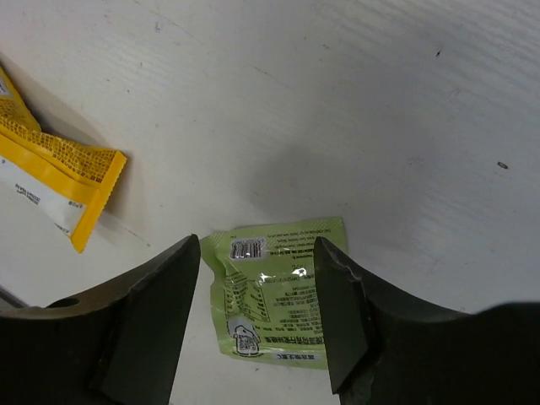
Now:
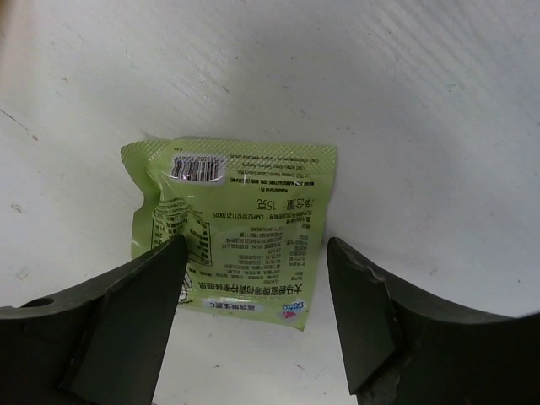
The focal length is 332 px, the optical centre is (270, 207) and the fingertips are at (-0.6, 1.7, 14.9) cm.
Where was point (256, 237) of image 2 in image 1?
[297, 295]
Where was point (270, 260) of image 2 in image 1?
[314, 312]
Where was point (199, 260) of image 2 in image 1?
[260, 318]
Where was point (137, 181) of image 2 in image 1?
[209, 263]
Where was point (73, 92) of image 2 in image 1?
[167, 212]
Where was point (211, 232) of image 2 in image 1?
[264, 294]
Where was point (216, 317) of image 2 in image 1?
[290, 370]
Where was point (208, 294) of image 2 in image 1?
[274, 346]
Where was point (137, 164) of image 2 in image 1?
[208, 251]
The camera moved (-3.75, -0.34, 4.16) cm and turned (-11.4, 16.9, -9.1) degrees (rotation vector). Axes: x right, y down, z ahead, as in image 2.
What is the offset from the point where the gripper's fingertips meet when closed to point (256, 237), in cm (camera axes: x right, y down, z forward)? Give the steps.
Match in image 1: (297, 295)
Lens distortion: small
With the camera's turn undone = (297, 295) rotated by (11.4, -16.9, 9.1) degrees = (190, 223)
Shift in x = 190 - 256 = -66 px
Pixels from centre = 190 - 270 = -80 px
Depth = (focal length * move right - pixels from centre * move ahead) / shift = (332 * (-3.75) - (-80) * 4.16) / (-66) = (-1245 - (-332.8)) / (-66) = -912.2 / (-66) = 13.8 cm
Right of the camera = (x - centre x) * depth / focal length = (256 - 270) * 13.8 / 332 = -0.6 cm
Down from the camera = (y - centre y) * depth / focal length = (237 - 207) * 13.8 / 332 = 1.2 cm
Offset = (right, down, depth) - fingertips = (-0.6, 1.2, 13.8) - (-0.6, 1.7, 14.9) = (0.0, -0.5, -1.1) cm
Between the fingers? maybe
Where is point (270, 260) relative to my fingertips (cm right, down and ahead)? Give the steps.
Match in image 1: (314, 312)
Lens distortion: small
With the camera's turn undone = (314, 312) rotated by (11.4, -16.9, 9.1) degrees = (204, 241)
Shift in x = 204 - 270 = -66 px
Pixels from centre = 204 - 270 = -66 px
Depth = (focal length * move right - pixels from centre * move ahead) / shift = (332 * (-3.75) - (-66) * 4.16) / (-66) = (-1245 - (-274.56)) / (-66) = -970.44 / (-66) = 14.7 cm
Right of the camera = (x - centre x) * depth / focal length = (270 - 270) * 14.7 / 332 = 0.0 cm
Down from the camera = (y - centre y) * depth / focal length = (260 - 207) * 14.7 / 332 = 2.3 cm
Offset = (right, down, depth) - fingertips = (0.0, 2.3, 14.7) - (-0.6, 1.7, 14.9) = (0.6, 0.6, -0.2) cm
Between the fingers? yes
